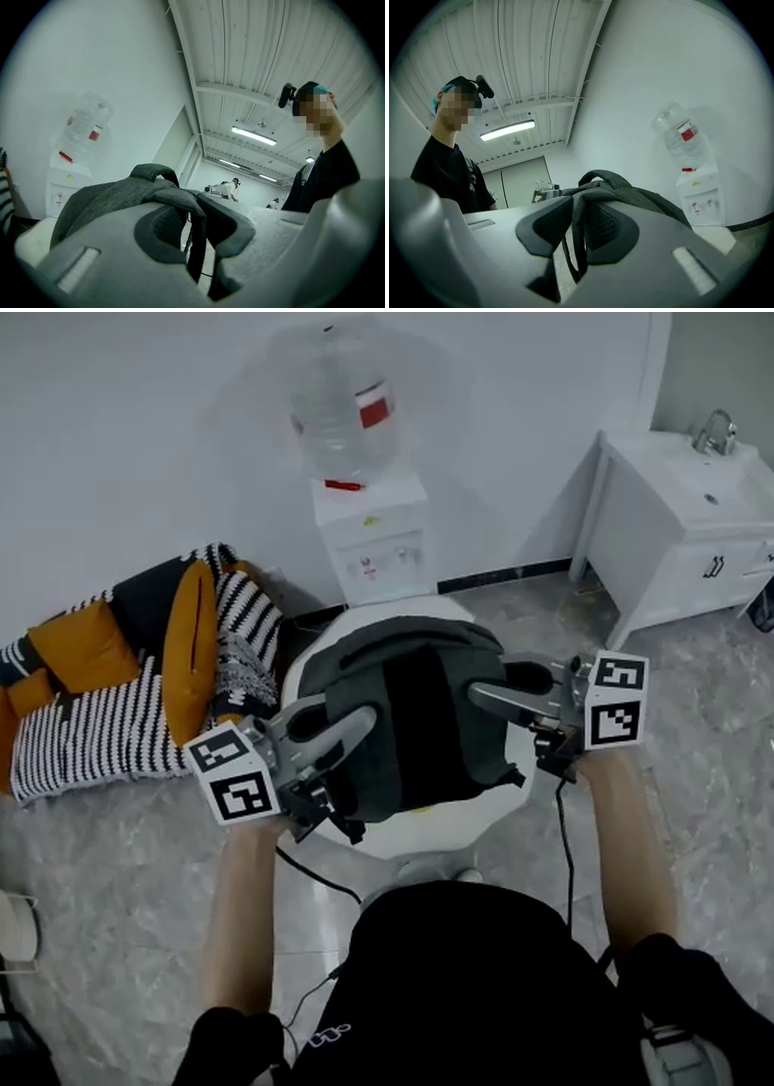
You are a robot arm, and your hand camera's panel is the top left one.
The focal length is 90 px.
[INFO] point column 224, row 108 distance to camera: 201.6 centimeters
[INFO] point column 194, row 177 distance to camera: 478.7 centimeters
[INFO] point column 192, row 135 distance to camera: 338.9 centimeters
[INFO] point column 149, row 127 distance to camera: 122.5 centimeters
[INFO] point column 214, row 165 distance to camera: 473.8 centimeters
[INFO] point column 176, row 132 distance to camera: 229.8 centimeters
